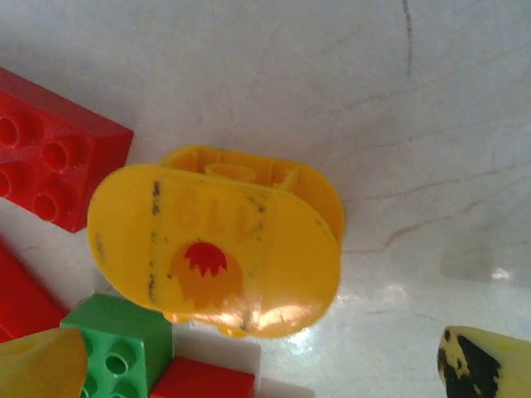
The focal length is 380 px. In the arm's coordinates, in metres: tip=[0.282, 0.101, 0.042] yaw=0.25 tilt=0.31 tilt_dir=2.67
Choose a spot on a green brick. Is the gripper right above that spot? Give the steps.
Green brick: pixel (120, 362)
Going straight down, the gripper lands at: (261, 346)
Error right in the picture ≈ -0.052 m
Error up in the picture ≈ -0.024 m
Picture right, in the arm's axes = (cos(yaw), sin(yaw)) = (cos(0.25), sin(0.25)) = (0.969, 0.247)
Picture up, in the arm's axes = (-sin(yaw), cos(yaw)) = (-0.247, 0.969)
Move = error right * picture right + error up * picture up = -0.052 * (0.969, 0.247) + (-0.024) * (-0.247, 0.969) = (-0.044, -0.036) m
Target = tip + move = (0.282, 0.101) + (-0.044, -0.036) = (0.238, 0.065) m
Length of the move = sqrt((-0.044)^2 + (-0.036)^2) = 0.057 m
Lined up (within 0.02 m)? 0.057 >= 0.02, so no
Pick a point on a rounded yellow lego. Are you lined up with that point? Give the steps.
Rounded yellow lego: pixel (216, 251)
Going straight down, the gripper lands at: (261, 346)
Error right in the picture ≈ -0.010 m
Error up in the picture ≈ 0.024 m
Picture right, in the arm's axes = (cos(yaw), sin(yaw)) = (cos(0.25), sin(0.25)) = (0.969, 0.247)
Picture up, in the arm's axes = (-sin(yaw), cos(yaw)) = (-0.247, 0.969)
Move = error right * picture right + error up * picture up = -0.010 * (0.969, 0.247) + 0.024 * (-0.247, 0.969) = (-0.016, 0.021) m
Target = tip + move = (0.282, 0.101) + (-0.016, 0.021) = (0.266, 0.122) m
Length of the move = sqrt((-0.016)^2 + 0.021^2) = 0.026 m
Lined up (within 0.02 m)? 0.026 >= 0.02, so no
